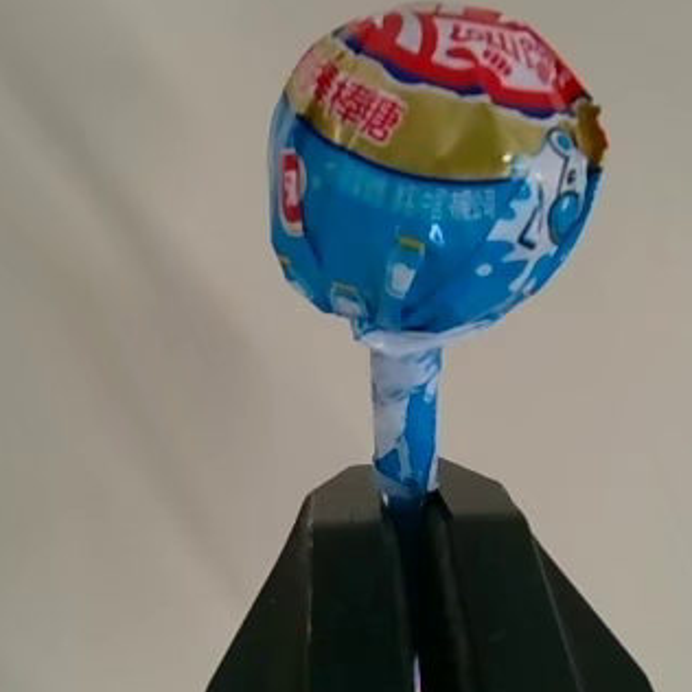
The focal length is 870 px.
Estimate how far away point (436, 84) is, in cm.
7.5
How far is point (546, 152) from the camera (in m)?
0.076
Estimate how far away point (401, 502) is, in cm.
8.6
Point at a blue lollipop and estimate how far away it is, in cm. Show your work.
Position in the image: (430, 167)
Opposite edges: (269, 154), (520, 299)
Apparent span = sqrt((520 - 269)**2 + (299 - 154)**2) = 290 px
True span ~ 2.7 cm
Depth = focal length * true span / apparent span = 870 * 2.7 / 290 = 8.1 cm
